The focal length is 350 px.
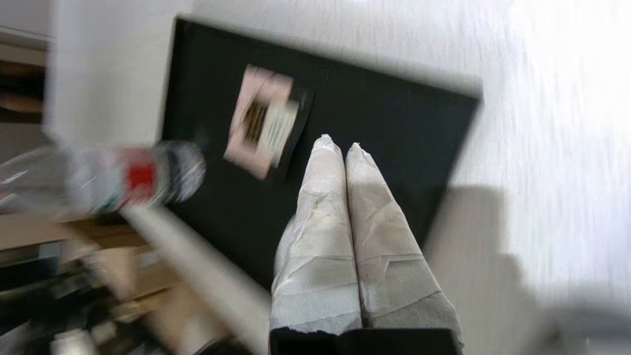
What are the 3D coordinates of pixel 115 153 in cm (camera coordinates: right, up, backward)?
(-20.1, 2.4, -34.8)

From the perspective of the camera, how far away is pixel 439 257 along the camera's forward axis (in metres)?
0.250

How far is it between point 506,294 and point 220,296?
0.323 metres

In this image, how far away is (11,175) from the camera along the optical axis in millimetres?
289

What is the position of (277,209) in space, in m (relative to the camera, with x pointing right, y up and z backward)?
(-0.038, -0.033, -0.355)

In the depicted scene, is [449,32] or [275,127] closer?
[449,32]

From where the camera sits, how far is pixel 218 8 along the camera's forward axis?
40.8 centimetres

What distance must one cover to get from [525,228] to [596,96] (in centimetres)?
8.4

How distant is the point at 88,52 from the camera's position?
65.5cm

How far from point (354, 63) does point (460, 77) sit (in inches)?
3.49

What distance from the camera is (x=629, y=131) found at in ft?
0.601

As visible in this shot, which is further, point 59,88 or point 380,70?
point 59,88

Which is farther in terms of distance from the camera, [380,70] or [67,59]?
[67,59]

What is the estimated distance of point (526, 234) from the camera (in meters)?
0.215

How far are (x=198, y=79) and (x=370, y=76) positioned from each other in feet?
0.811

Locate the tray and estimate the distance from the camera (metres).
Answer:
(377, 128), 0.278 metres

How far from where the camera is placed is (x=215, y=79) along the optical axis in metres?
0.411

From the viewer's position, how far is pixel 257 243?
1.239 feet
